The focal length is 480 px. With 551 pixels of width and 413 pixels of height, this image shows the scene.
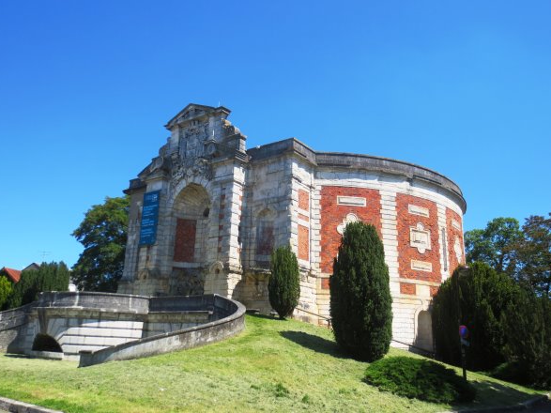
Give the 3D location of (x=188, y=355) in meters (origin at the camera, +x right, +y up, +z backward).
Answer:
(-2.59, -4.41, -14.29)

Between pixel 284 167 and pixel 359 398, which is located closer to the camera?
pixel 359 398

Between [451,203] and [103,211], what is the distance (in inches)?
1102

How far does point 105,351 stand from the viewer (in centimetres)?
1410

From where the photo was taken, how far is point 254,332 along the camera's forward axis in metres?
18.0

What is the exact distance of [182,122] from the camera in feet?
99.7

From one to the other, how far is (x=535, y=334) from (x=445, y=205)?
1357 cm

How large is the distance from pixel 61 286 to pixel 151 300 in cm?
1575

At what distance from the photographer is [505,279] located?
942 inches

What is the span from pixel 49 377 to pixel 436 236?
2359 centimetres

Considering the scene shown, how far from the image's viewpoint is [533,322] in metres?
18.9

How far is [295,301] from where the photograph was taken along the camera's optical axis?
71.7 ft

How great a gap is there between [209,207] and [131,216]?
22.9ft

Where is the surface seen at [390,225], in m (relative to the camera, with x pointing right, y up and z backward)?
(6.58, -1.10, -27.74)

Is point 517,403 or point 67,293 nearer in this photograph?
point 517,403

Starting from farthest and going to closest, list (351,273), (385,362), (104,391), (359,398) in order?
(351,273), (385,362), (359,398), (104,391)

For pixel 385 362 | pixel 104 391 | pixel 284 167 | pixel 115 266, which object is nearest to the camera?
pixel 104 391

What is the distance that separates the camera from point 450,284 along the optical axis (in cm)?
2493

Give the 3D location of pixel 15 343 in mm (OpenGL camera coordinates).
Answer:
(-11665, -6125, -21645)

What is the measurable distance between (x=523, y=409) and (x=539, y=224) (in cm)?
2089

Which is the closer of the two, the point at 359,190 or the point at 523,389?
the point at 523,389

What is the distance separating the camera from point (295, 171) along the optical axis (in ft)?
85.7

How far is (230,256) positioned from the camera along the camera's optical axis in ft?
82.3
